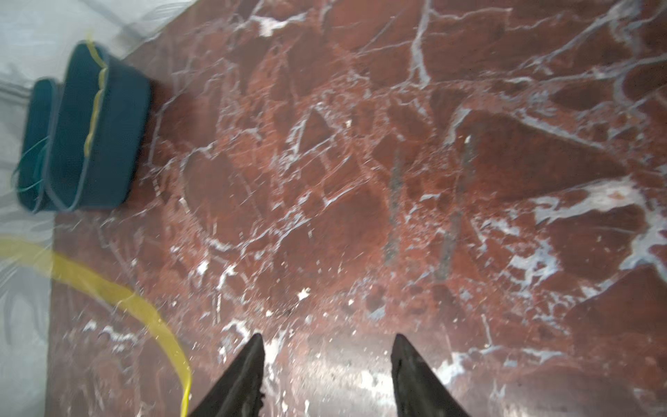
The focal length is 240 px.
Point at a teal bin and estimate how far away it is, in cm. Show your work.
Pixel: (89, 181)
Endpoints: (79, 208), (114, 57)
Apparent size = sqrt((114 - 79)**2 + (208 - 57)**2) = 155 px
Real size ~ 21.6 cm
Depth = focal length * real size / apparent size = 240 * 21.6 / 155 = 33.4 cm
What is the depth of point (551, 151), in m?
0.159
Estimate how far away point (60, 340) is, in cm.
50.9
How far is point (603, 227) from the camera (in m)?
0.145
